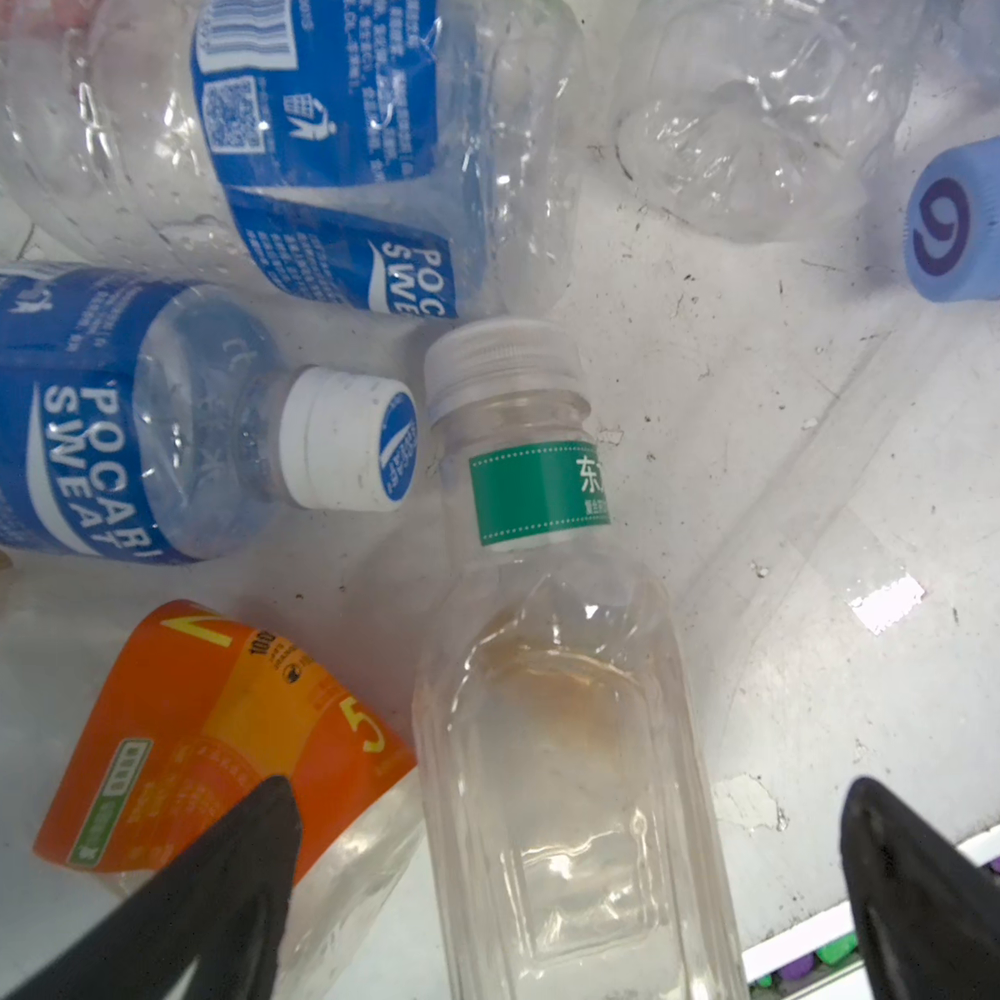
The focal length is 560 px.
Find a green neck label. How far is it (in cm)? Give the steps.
Position in the image: (536, 484)
Edge pixels: (475, 500), (603, 478)
Size in the image = √((603 − 475)² + (500 − 478)²) = 130 px
Actual size ≈ 3.0 cm
Distance = focal length × actual size / size in the image = 560 × 3.0 / 130 = 12.9 cm
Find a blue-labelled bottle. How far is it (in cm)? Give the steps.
Position in the image: (47, 407)
Edge pixels: (80, 553), (111, 270)
Size in the image = √((111 − 80)² + (553 − 270)²) = 285 px
Actual size ≈ 5.7 cm
Distance = focal length × actual size / size in the image = 560 × 5.7 / 285 = 11.2 cm
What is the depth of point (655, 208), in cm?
16.4
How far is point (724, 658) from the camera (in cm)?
16.2
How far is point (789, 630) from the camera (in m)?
0.16
